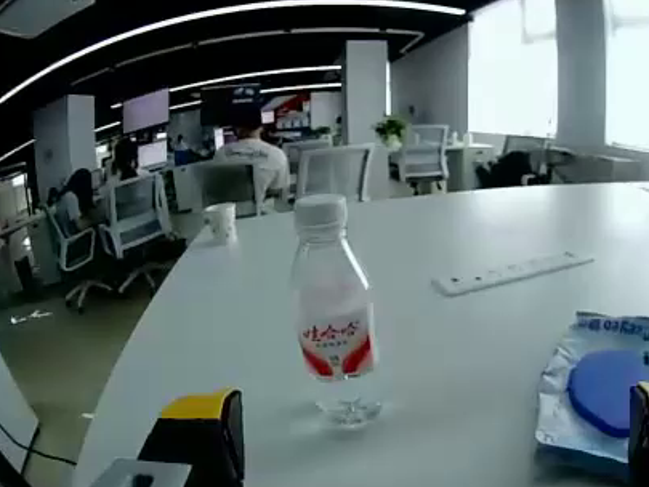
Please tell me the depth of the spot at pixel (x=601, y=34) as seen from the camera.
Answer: It's about 174.8 centimetres away.
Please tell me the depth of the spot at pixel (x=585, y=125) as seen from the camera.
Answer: It's about 219.8 centimetres away.
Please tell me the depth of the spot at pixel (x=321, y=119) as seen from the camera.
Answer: It's about 571.4 centimetres away.
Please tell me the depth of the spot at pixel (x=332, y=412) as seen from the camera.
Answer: It's about 23.7 centimetres away.
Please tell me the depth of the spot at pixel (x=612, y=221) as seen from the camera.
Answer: It's about 60.2 centimetres away.
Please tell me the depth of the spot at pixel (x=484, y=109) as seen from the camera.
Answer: It's about 373.3 centimetres away.
